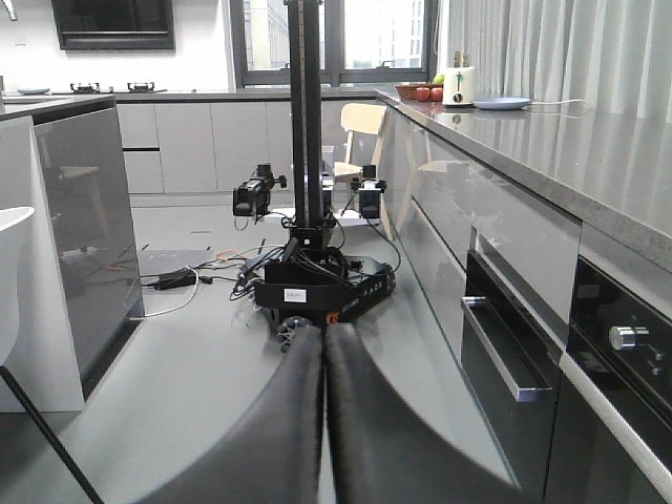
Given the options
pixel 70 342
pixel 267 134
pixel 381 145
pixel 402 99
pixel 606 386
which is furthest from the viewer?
pixel 267 134

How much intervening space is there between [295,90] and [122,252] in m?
0.923

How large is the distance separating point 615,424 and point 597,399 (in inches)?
2.18

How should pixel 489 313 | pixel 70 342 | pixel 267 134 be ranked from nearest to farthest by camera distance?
pixel 489 313 → pixel 70 342 → pixel 267 134

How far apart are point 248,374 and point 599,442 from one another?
1.244 meters

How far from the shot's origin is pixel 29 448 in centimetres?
149.0

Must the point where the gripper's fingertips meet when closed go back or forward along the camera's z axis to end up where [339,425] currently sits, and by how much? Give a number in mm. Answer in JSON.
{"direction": "back", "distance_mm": 36}

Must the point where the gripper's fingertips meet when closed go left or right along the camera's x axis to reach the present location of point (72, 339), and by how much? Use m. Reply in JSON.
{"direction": "left", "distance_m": 0.767}

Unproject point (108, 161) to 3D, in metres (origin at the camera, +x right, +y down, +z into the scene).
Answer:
(-0.786, -0.249, 1.917)

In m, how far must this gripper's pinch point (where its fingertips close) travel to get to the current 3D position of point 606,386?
0.767

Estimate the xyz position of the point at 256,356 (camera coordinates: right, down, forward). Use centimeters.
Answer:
(-24.6, 47.1, 192.2)

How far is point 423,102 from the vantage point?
8.078ft

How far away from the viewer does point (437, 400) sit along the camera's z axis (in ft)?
5.469

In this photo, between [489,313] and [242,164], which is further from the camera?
[242,164]

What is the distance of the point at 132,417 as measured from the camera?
5.300 ft

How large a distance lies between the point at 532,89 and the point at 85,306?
2228 millimetres

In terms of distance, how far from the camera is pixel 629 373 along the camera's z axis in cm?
70.7

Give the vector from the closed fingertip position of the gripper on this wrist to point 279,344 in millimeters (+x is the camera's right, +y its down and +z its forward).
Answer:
(-167, 416, 1881)

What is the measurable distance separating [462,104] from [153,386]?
165.0 centimetres

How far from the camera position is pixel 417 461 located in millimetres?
66

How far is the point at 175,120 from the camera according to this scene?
384.6 centimetres

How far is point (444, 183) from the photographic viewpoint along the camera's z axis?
5.562ft

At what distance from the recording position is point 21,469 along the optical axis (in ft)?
4.634

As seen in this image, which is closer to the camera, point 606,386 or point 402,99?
point 606,386

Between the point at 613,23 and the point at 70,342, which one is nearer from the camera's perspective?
the point at 70,342

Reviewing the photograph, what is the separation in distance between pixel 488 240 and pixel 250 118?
2.873 meters

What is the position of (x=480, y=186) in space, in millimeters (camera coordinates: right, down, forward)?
(398, -108, 1320)
